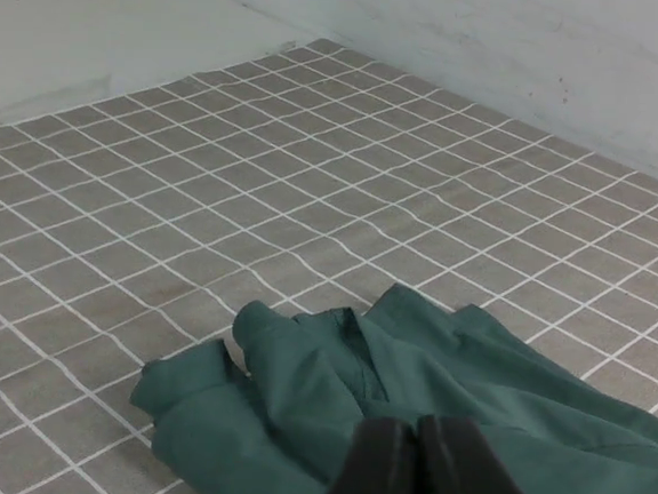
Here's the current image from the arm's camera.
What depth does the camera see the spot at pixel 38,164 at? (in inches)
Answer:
34.9 in or so.
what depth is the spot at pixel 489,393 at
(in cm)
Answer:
About 61.1 cm from the camera.
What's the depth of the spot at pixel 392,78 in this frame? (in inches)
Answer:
42.9 in, roughly.
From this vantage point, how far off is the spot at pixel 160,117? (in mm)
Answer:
The spot at pixel 160,117 sits about 977 mm away.
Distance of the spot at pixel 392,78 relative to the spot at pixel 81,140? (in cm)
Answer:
Close to 33.7 cm.
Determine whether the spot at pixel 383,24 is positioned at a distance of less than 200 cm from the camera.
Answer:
yes
